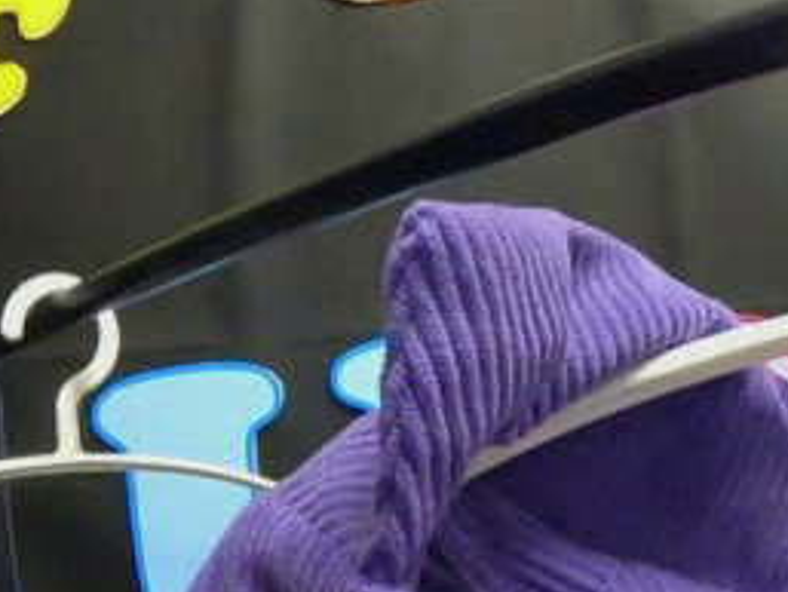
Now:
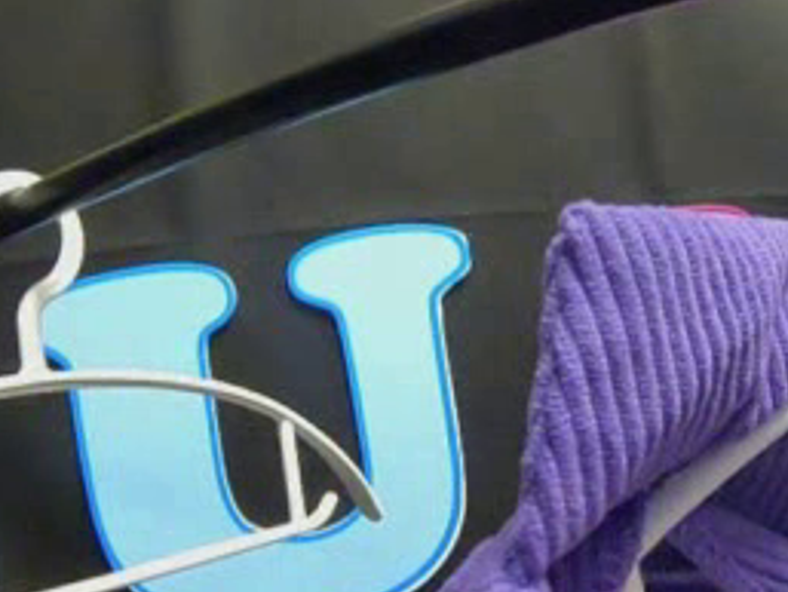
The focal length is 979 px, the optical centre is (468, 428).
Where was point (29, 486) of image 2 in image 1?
[83, 565]
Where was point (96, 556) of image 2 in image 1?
out of view
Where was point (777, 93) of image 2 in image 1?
out of view
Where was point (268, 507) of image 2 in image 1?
out of view
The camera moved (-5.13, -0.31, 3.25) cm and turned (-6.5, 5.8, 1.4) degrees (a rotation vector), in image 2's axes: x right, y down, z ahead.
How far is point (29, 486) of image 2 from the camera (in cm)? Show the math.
In image 1: (83, 565)
Lens distortion: too large to triangulate
Depth ≈ 68.2 cm
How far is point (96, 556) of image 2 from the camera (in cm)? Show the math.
In image 1: out of view, so can't triangulate
Depth ≈ 68.3 cm
